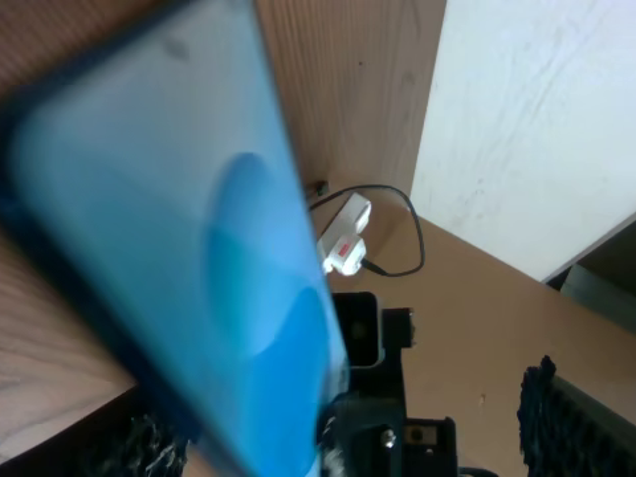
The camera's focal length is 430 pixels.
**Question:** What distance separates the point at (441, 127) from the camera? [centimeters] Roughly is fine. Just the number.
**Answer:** 70

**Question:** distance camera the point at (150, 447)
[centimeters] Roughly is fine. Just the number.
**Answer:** 8

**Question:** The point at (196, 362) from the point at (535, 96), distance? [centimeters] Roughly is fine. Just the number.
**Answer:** 59

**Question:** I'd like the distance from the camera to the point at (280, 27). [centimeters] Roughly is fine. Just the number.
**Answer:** 28

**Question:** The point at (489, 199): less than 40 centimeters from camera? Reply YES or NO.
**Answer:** NO

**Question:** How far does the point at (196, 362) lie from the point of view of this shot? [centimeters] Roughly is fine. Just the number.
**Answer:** 8

